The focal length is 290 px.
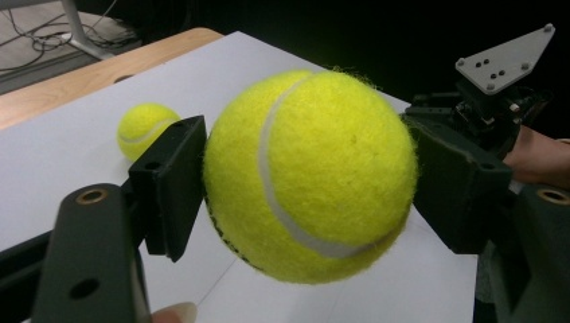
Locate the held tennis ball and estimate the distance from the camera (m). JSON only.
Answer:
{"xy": [309, 175], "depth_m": 0.060}

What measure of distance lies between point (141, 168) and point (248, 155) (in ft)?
0.095

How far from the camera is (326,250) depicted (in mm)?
64

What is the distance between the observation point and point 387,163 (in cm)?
6.5

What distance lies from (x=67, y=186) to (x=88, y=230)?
0.282 metres

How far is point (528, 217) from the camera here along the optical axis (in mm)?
64

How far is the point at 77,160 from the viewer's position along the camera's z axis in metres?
0.307

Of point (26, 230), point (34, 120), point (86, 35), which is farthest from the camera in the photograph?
point (86, 35)

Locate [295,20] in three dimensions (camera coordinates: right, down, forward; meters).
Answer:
(0.042, -0.582, 1.203)

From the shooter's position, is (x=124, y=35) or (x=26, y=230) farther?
(x=124, y=35)

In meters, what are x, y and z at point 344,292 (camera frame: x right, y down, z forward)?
(0.052, 0.114, 0.253)

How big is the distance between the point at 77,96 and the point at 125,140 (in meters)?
0.213

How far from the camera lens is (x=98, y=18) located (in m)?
1.926

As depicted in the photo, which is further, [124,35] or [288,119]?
[124,35]

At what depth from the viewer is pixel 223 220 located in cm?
7.1

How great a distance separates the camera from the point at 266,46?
57.2 cm

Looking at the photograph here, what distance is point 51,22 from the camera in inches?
73.21

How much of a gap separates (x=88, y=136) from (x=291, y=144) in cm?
35.6
